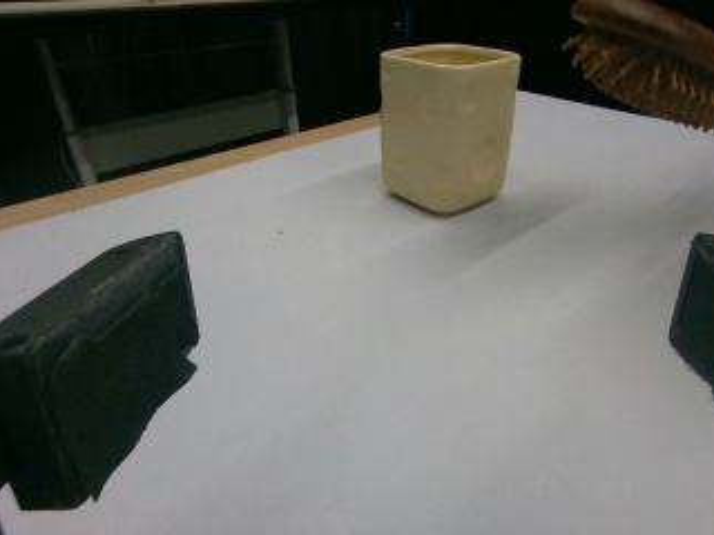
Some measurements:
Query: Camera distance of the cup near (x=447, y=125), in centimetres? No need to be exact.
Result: Looks like 33 cm.
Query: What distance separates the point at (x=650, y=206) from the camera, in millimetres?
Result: The camera is 376 mm from the point at (x=650, y=206).
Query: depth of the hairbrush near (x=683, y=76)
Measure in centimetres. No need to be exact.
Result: It's about 22 cm away.
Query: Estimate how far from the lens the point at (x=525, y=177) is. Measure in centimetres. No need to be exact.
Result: Estimated at 43 cm.
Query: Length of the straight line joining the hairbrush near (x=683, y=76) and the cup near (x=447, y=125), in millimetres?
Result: About 143 mm, straight-line.
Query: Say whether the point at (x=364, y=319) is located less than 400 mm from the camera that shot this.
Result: yes
